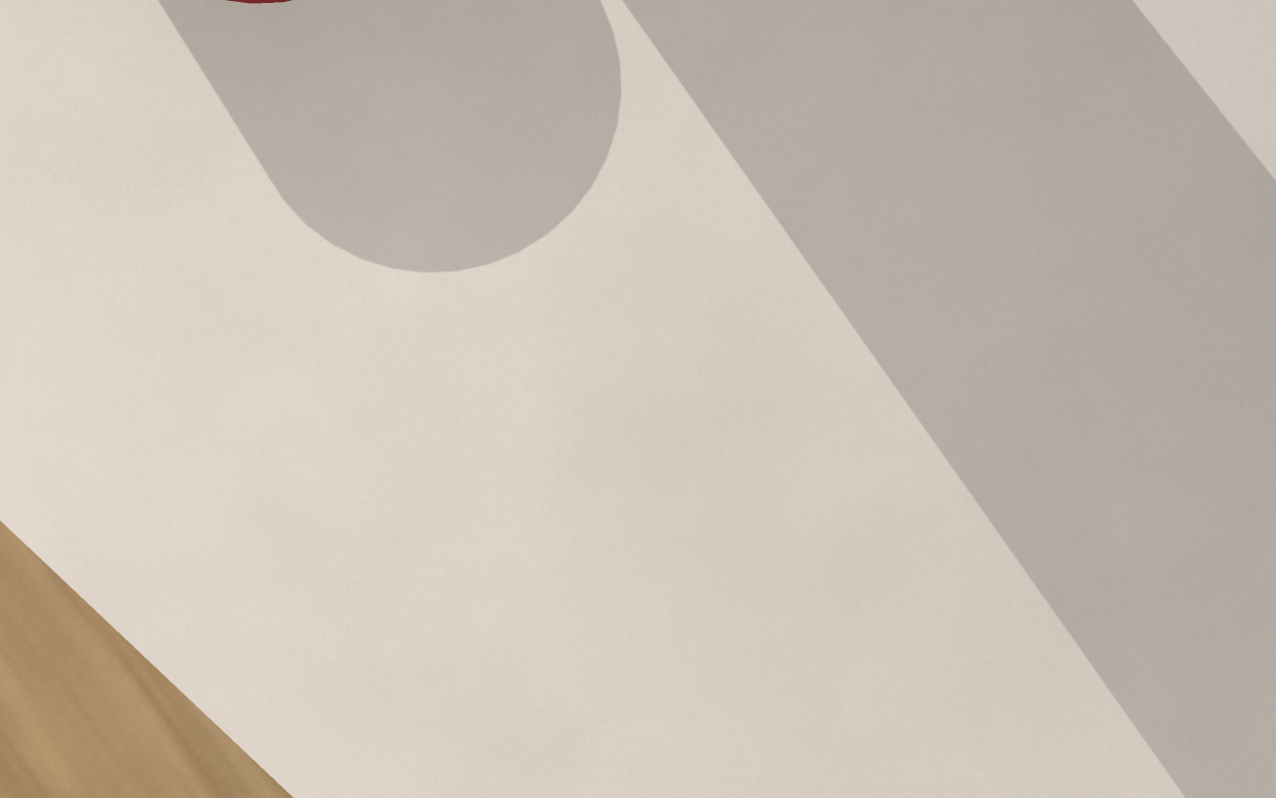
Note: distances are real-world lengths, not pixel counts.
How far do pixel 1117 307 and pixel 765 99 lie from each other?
0.067 meters

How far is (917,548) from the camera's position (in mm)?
651

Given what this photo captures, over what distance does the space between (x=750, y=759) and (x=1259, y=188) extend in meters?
0.126

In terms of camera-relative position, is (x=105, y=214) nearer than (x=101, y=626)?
Yes

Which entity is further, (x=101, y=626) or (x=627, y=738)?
(x=101, y=626)

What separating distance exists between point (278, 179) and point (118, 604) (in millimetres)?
75

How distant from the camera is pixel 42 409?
2.143 feet

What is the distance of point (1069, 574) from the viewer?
65.0cm

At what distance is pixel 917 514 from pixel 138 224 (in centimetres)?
13.7

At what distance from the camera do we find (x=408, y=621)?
650 millimetres

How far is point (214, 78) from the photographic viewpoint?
0.659 meters

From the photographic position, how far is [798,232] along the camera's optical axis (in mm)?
656

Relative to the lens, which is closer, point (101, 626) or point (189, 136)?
point (189, 136)

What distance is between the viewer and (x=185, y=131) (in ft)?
2.158

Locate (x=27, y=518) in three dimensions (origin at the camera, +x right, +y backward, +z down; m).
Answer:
(-0.100, -0.651, 0.019)

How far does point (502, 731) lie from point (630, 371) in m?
0.062

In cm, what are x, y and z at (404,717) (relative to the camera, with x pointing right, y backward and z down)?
(-3.8, -64.8, 5.2)

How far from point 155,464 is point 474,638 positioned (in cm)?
6.0

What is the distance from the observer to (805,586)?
2.133ft

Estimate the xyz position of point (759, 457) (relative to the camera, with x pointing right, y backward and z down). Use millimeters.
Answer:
(20, -652, 10)

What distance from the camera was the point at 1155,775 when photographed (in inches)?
25.48
